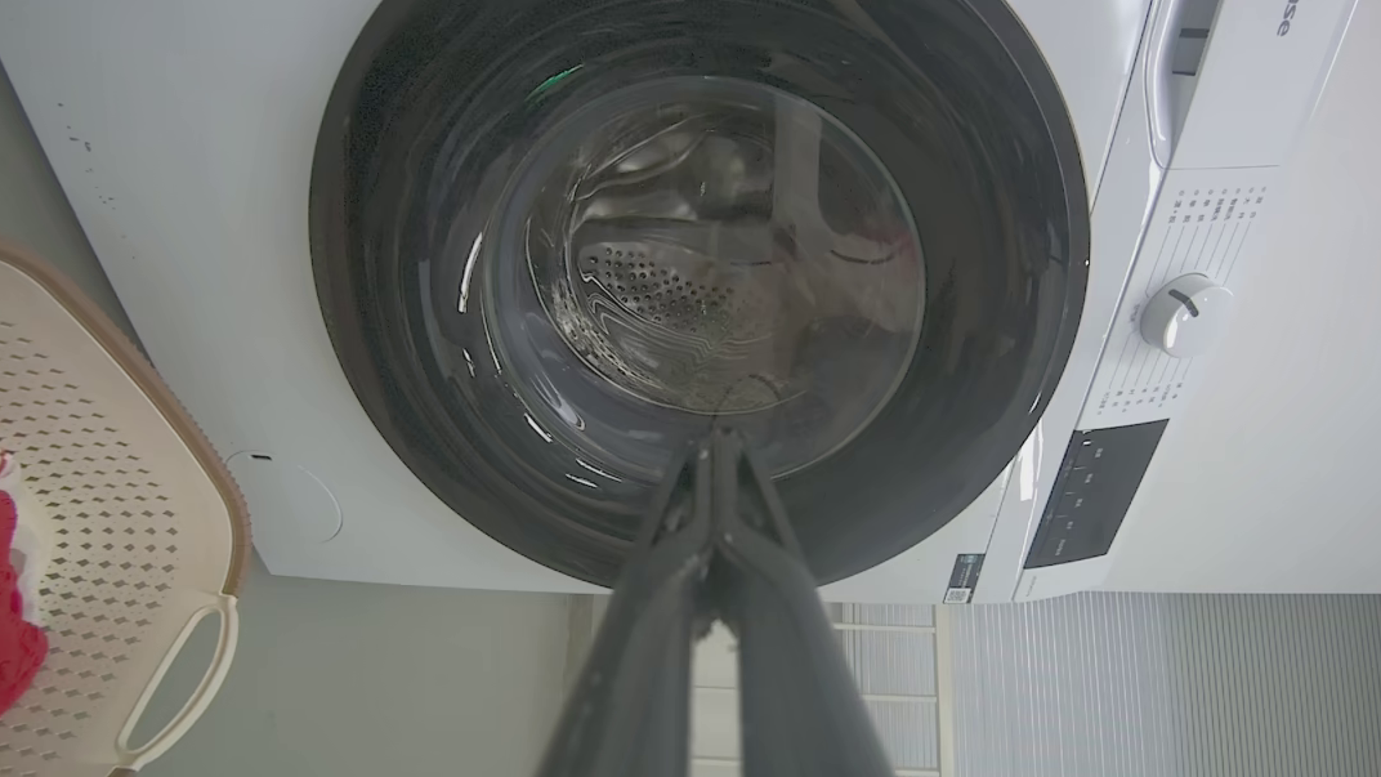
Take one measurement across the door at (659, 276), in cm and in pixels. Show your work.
Actual size: about 48.8 cm
Edge pixels: (314, 276), (1084, 276)
Size in the image = 1084 - 314 = 770 px
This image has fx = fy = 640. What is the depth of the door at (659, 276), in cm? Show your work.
Depth = focal length * actual size / size in the image = 640 * 48.8 / 770 = 40.6 cm
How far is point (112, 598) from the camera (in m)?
0.429
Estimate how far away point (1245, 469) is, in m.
0.564
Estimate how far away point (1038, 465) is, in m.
0.513
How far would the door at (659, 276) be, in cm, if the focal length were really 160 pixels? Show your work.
Depth = focal length * actual size / size in the image = 160 * 48.8 / 770 = 10.1 cm
